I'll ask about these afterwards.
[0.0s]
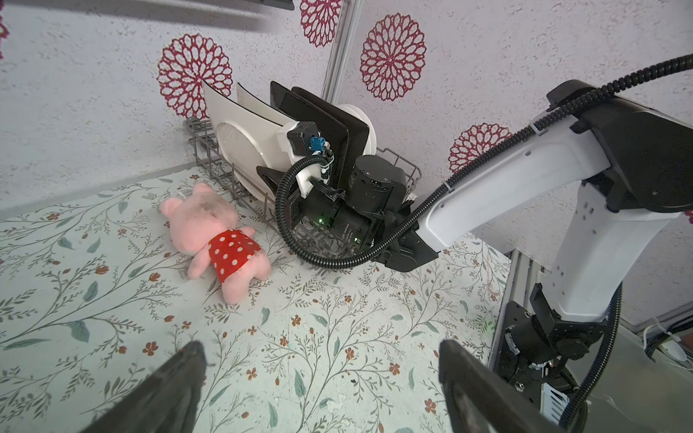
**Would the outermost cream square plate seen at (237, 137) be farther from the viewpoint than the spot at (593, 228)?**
yes

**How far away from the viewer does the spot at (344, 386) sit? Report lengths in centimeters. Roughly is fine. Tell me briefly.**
The spot at (344, 386) is at a depth of 35 cm.

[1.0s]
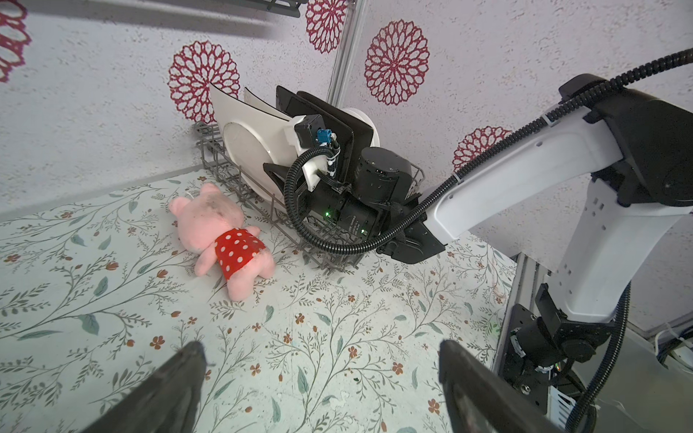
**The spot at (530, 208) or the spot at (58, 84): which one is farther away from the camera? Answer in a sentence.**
Seen from the camera, of the spot at (530, 208) and the spot at (58, 84) the further one is the spot at (530, 208).

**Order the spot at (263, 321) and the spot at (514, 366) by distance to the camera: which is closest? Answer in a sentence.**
The spot at (263, 321) and the spot at (514, 366) differ in depth, and the closer of them is the spot at (263, 321).

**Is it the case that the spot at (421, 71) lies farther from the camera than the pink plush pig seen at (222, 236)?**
yes

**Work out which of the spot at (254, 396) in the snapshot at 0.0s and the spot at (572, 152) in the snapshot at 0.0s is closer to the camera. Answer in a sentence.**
Between the spot at (254, 396) in the snapshot at 0.0s and the spot at (572, 152) in the snapshot at 0.0s, the one closer to the camera is the spot at (572, 152) in the snapshot at 0.0s.

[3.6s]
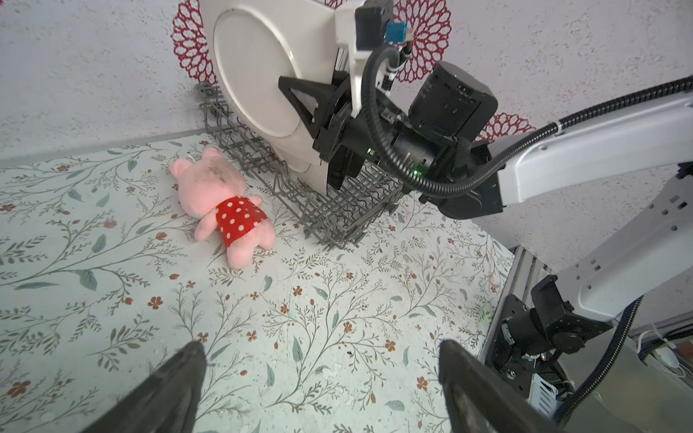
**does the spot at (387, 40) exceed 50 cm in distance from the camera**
no

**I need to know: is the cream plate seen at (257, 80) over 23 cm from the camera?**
yes

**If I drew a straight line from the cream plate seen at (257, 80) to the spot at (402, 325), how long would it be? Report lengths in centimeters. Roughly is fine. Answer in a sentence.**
The Euclidean distance from the cream plate seen at (257, 80) to the spot at (402, 325) measures 43 cm.

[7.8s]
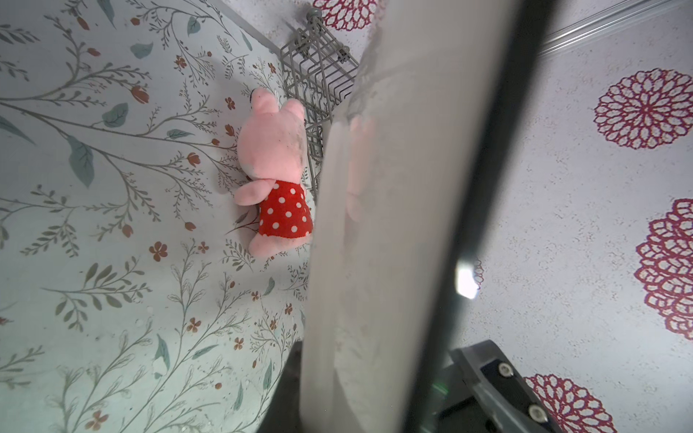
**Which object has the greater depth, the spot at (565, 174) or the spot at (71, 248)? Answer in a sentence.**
For the spot at (565, 174) versus the spot at (71, 248), the deeper object is the spot at (565, 174).

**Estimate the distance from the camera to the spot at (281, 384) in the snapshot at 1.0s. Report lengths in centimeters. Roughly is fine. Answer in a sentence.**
The camera is separated from the spot at (281, 384) in the snapshot at 1.0s by 33 cm.

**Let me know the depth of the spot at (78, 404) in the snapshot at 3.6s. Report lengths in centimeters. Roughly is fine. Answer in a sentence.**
As far as I can tell, the spot at (78, 404) in the snapshot at 3.6s is 23 cm from the camera.

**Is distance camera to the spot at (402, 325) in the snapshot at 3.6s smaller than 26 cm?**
no

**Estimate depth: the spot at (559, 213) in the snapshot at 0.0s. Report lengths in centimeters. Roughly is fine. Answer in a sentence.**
The camera is separated from the spot at (559, 213) in the snapshot at 0.0s by 67 cm.

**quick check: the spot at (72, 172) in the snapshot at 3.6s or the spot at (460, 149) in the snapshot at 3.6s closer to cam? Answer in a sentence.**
Of the spot at (460, 149) in the snapshot at 3.6s and the spot at (72, 172) in the snapshot at 3.6s, the one nearer the lens is the spot at (460, 149) in the snapshot at 3.6s.

